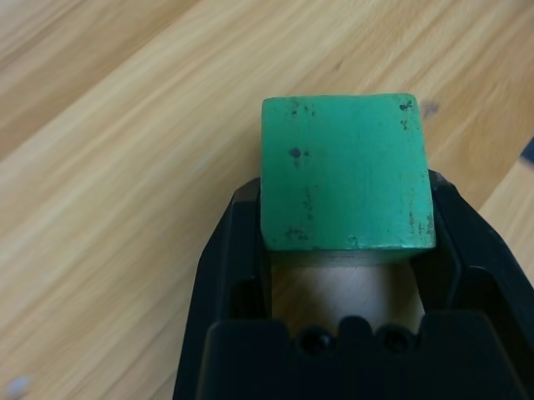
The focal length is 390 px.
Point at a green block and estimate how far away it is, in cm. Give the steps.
Location: (346, 173)
Edge pixels: (261, 181), (428, 177)
Apparent size = sqrt((428 - 261)**2 + (181 - 177)**2) = 167 px
Real size ~ 4.3 cm
Distance = focal length * real size / apparent size = 390 * 4.3 / 167 = 10.0 cm
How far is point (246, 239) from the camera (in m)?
0.093
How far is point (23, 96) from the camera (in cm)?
16.9
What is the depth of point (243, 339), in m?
0.060
